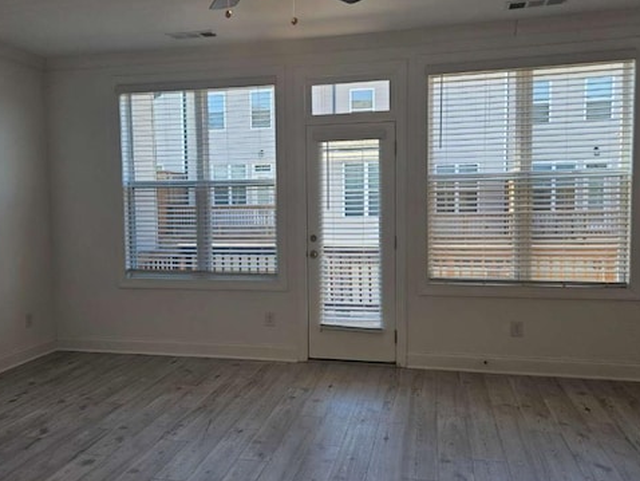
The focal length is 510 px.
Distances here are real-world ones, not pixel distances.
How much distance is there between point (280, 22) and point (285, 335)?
260cm

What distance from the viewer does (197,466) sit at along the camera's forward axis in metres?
2.74

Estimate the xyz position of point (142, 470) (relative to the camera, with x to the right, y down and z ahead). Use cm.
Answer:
(-94, 122, 269)

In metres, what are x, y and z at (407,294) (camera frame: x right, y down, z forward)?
(0.73, 0.45, 4.31)

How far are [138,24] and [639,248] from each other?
164 inches

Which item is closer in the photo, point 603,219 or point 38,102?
point 603,219

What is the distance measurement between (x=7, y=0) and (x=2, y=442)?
2.82m

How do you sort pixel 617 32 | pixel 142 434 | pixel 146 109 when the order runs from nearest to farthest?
pixel 142 434
pixel 617 32
pixel 146 109

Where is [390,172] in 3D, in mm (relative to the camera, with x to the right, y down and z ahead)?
(579, -566, 4258)

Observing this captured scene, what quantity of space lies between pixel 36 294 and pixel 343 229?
2944mm

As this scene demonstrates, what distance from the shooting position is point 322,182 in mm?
4401

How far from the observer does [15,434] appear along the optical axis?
10.2 ft

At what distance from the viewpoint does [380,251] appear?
4328mm

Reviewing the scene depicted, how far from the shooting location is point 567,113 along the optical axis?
13.1ft

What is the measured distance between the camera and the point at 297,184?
444 centimetres

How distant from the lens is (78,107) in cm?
475

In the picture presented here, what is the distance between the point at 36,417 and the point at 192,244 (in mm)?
1877

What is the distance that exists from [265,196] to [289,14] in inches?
59.8

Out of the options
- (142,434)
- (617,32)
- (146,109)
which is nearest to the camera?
(142,434)

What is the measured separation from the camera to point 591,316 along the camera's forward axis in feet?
13.3

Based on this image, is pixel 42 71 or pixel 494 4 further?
pixel 42 71

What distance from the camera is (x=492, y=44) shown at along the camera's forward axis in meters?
4.05

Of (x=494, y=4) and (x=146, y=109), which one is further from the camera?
(x=146, y=109)
